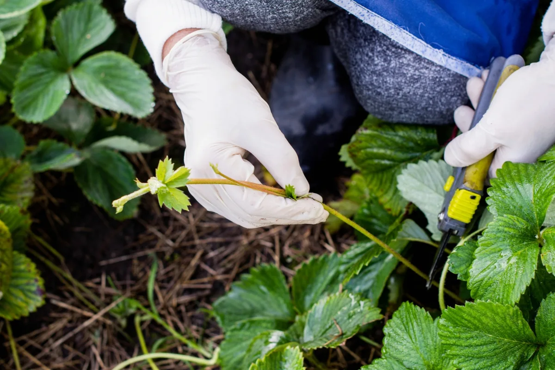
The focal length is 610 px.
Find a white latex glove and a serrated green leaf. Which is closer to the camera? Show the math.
White latex glove: at (232, 135), depth ≈ 48.7 cm
Serrated green leaf: at (389, 156), depth ≈ 58.2 cm
Compare the depths: 48.7 < 58.2
Answer: white latex glove
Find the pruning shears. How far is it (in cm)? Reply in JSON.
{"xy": [471, 175], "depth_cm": 48.9}
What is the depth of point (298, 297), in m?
0.588
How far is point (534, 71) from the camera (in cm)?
46.5
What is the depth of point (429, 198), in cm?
52.7
